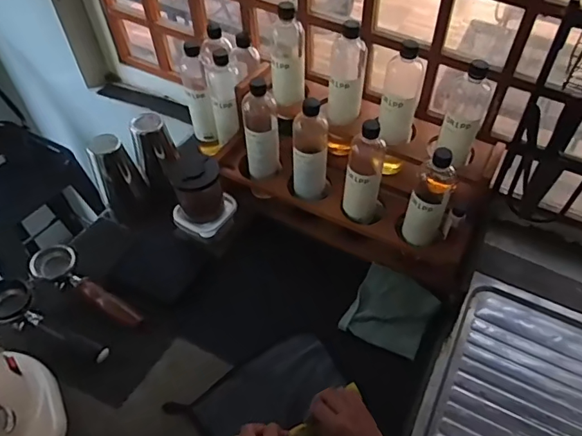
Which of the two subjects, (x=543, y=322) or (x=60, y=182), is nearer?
(x=543, y=322)

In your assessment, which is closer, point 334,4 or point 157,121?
point 157,121

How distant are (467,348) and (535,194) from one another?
1.087 feet

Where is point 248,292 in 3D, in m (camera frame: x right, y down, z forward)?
(-0.076, 0.139, 0.880)

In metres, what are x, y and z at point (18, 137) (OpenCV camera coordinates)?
(-0.787, -0.236, 1.453)

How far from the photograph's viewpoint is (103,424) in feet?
2.517

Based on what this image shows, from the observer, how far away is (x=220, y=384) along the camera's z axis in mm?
808

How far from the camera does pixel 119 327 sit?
85.4cm

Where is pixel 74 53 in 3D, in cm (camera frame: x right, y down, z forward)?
(-55.3, -42.7, 126.6)

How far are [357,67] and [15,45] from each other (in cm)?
102.6

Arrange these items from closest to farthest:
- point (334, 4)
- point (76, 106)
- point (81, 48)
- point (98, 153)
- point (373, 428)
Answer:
point (373, 428), point (98, 153), point (81, 48), point (76, 106), point (334, 4)

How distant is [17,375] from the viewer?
730mm

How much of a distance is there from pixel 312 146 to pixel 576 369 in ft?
2.113

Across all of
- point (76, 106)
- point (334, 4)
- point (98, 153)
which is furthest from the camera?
point (334, 4)

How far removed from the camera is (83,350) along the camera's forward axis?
82.8 centimetres

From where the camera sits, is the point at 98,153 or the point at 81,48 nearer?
the point at 98,153

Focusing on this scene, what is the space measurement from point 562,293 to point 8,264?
1350 millimetres

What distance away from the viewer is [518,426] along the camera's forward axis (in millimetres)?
756

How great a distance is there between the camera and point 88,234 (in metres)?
1.022

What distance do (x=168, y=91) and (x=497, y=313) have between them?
1.017m

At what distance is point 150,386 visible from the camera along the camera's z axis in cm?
80.6

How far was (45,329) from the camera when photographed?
84.2 centimetres

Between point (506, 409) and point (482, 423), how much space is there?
5.3cm
